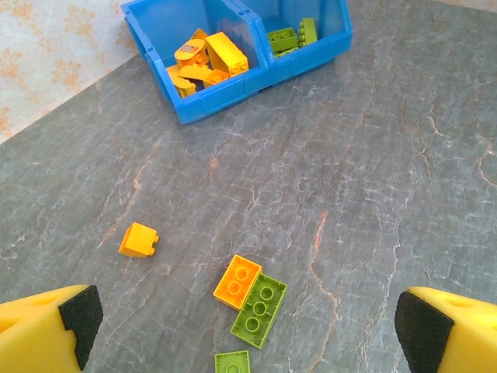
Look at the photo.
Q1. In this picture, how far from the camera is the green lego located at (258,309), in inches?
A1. 11.8in

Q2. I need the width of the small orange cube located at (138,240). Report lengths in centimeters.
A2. 3.8cm

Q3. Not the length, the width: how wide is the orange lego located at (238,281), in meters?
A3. 0.033m

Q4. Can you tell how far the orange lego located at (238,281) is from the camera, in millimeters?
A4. 315mm

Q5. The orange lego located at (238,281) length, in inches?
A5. 1.9in

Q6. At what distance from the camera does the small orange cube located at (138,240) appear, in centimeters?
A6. 35.2cm

